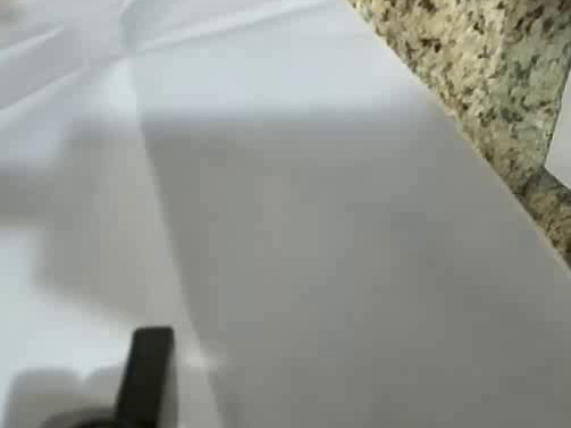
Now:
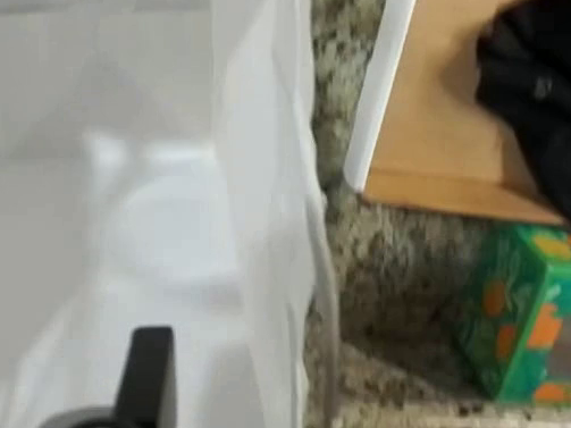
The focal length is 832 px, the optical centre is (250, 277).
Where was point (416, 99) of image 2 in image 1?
out of view
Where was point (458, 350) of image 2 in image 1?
out of view
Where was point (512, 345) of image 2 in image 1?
out of view
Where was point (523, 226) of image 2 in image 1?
out of view
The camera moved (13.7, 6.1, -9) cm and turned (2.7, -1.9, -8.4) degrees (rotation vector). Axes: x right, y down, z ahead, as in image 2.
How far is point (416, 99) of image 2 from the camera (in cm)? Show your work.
Same point in image 1: out of view, so can't triangulate
Estimated depth ~ 57.4 cm
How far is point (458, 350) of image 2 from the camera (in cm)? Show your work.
Same point in image 1: out of view, so can't triangulate
Estimated depth ~ 68.7 cm
